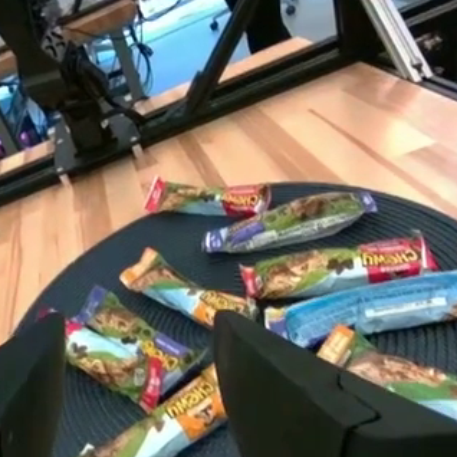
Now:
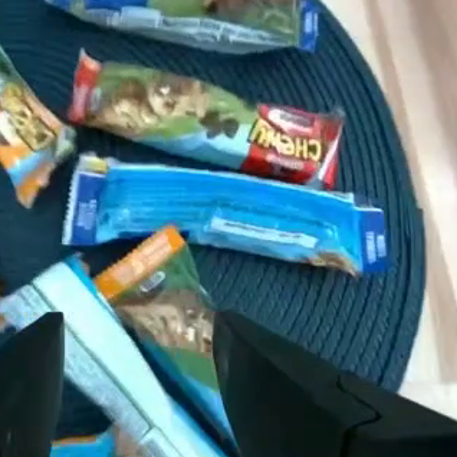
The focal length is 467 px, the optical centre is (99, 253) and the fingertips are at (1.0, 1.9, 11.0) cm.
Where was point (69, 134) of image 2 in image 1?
[252, 302]
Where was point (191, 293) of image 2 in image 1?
[373, 352]
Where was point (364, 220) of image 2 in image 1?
out of view
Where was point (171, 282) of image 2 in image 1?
[356, 352]
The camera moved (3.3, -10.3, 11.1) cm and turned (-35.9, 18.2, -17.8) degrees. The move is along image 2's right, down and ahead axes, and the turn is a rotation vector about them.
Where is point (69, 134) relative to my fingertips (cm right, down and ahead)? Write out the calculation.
In image 1: (252, 302)
Lens distortion: small
Without the rotation = (252, 302) rotated by (35.9, -18.2, 17.8) degrees = (130, 19)
Disparity in y = 19 − 134 = -115 px
Pixels from centre = 19 − 253 = -234 px
Depth = (focal length × move down − pixels from centre × move ahead) / disparity = (467 × (-10.3) − (-234) × 11.1) / (-115) = (-4810.1 − (-2597.4)) / (-115) = -2212.7 / (-115) = 19.2 cm
Right of the camera = (x − centre x) × depth / focal length = (69 − 99) × 19.2 / 467 = -1.2 cm
Down from the camera = (y − centre y) × depth / focal length = (134 − 253) × 19.2 / 467 = -4.9 cm
Offset = (right, down, depth) − fingertips = (-1.2, -4.9, 19.2) − (1.0, 1.9, 11.0) = (-2.2, -6.8, 8.2) cm
Would closing now pinch that exact spot? no
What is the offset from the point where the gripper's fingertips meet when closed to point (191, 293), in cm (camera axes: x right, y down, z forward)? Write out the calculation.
In image 1: (373, 352)
Lens distortion: small
Without the rotation = (373, 352) rotated by (35.9, -18.2, 17.8) degrees = (208, 108)
Disparity in y = 108 − 293 = -185 px
Pixels from centre = 108 − 253 = -145 px
Depth = (focal length × move down − pixels from centre × move ahead) / disparity = (467 × (-10.3) − (-145) × 11.1) / (-185) = (-4810.1 − (-1609.5)) / (-185) = -3200.6 / (-185) = 17.3 cm
Right of the camera = (x − centre x) × depth / focal length = (191 − 99) × 17.3 / 467 = 3.4 cm
Down from the camera = (y − centre y) × depth / focal length = (293 − 253) × 17.3 / 467 = 1.5 cm
Offset = (right, down, depth) − fingertips = (3.4, 1.5, 17.3) − (1.0, 1.9, 11.0) = (2.4, -0.4, 6.3) cm
Would closing now pinch that exact spot? no
